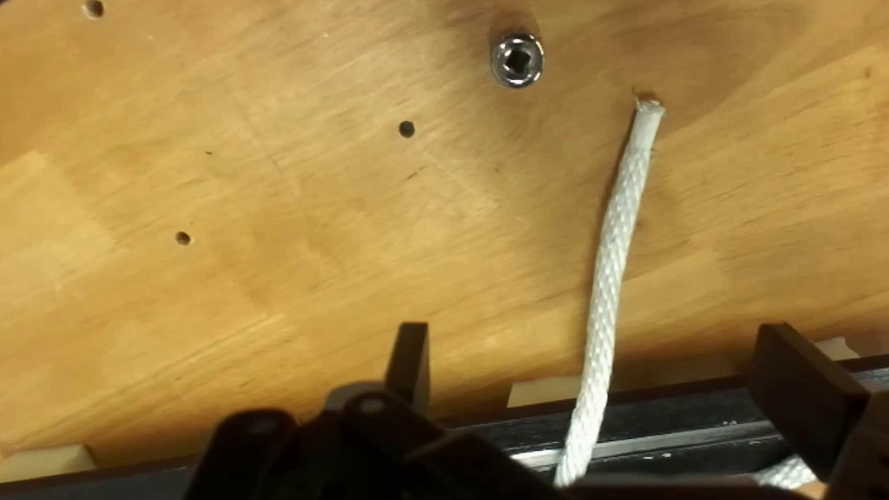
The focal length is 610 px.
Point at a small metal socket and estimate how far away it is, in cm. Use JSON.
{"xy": [518, 60], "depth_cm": 31.4}
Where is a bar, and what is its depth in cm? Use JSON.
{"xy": [677, 414], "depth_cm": 36.8}
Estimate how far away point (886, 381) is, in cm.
34.8
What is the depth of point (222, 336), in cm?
41.8
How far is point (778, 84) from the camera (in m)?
0.337
